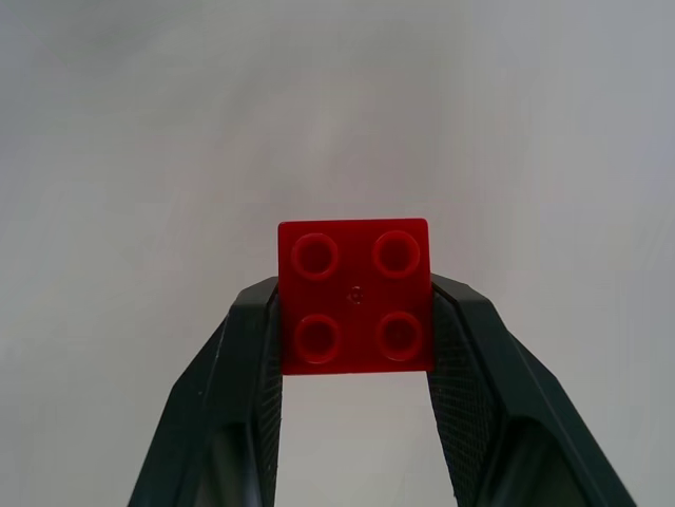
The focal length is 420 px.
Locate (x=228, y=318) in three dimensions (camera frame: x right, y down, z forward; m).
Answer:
(-0.018, 0.011, 0.072)

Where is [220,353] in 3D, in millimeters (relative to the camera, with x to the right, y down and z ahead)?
(-18, 16, 65)

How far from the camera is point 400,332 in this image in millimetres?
84

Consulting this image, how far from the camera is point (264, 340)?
68mm

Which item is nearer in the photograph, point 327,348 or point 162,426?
point 162,426

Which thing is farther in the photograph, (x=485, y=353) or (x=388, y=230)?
(x=388, y=230)

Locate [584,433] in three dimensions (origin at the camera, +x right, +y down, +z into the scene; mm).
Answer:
(35, 25, 57)

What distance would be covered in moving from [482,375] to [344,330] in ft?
0.097

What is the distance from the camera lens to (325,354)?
8.3cm

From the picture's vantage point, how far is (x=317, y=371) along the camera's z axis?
0.082 metres

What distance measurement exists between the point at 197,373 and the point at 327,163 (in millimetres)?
133

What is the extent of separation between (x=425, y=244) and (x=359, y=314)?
1.9 centimetres

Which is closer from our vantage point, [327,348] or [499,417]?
[499,417]

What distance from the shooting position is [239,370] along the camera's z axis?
63 mm

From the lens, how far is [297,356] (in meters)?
0.083

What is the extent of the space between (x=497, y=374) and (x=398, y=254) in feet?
0.104

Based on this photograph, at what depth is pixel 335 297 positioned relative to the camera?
8.4 cm

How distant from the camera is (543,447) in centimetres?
5.6

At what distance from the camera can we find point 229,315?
0.073 metres

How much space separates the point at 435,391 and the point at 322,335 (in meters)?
0.026
